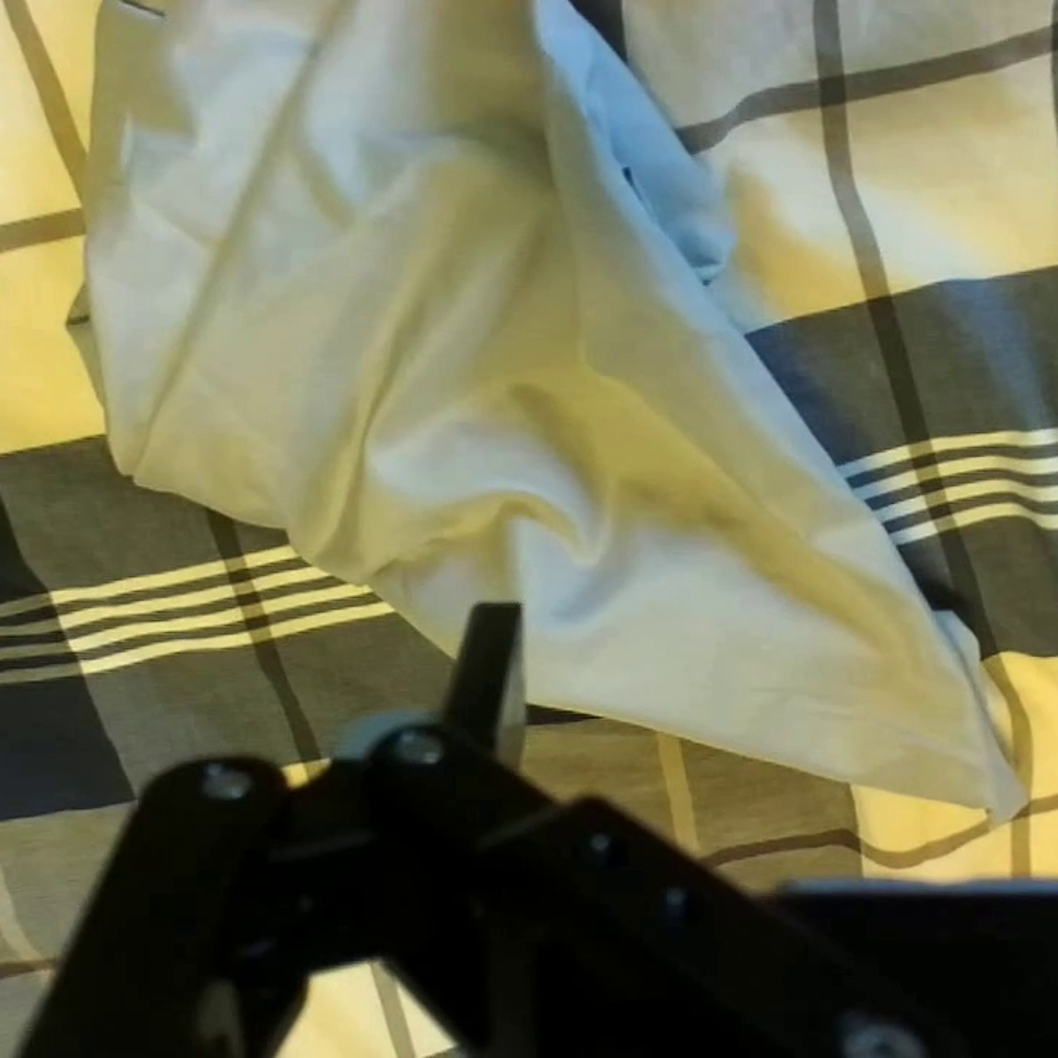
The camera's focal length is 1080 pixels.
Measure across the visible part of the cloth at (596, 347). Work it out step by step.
Real span: about 19.0 cm
Endpoints: (437, 640), (697, 164)
Span in pixels = sqrt((697 - 437)^2 + (640 - 164)^2) = 542 px
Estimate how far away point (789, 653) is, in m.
0.406
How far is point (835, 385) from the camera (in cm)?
41.7
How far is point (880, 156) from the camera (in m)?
0.394
